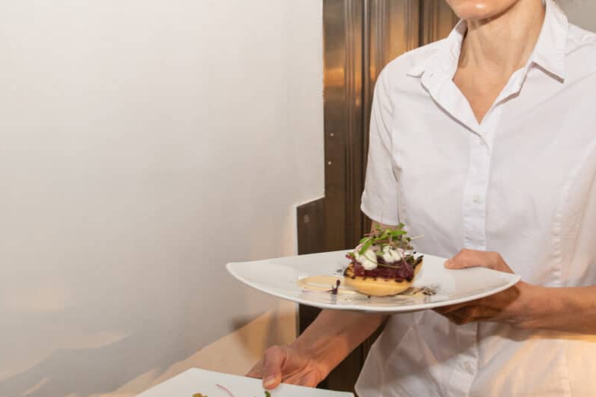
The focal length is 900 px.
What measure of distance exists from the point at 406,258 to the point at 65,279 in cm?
51

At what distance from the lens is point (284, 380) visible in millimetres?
1410

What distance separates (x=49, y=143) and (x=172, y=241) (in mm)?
305

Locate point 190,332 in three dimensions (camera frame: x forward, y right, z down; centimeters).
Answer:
(163, -19, 23)

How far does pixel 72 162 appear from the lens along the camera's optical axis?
137 cm

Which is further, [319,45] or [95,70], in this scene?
[319,45]

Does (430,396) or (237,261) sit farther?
(237,261)

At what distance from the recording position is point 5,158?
4.22ft

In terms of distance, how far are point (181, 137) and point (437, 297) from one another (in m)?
0.56

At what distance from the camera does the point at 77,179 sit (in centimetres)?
139

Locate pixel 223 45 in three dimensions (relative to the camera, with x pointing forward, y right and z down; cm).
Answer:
(157, -13, -26)

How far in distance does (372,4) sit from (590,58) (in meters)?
0.92

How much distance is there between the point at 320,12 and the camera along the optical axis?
1750mm

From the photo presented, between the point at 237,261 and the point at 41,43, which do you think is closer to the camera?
the point at 41,43

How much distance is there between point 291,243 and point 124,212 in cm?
44

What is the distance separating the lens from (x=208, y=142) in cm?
158

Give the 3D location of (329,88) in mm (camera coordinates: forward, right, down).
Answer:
(2081, 74, -254)

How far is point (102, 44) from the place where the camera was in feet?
4.52

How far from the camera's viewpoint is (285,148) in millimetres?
1741

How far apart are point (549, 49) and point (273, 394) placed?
0.66 metres

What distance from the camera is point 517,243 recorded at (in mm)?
1326
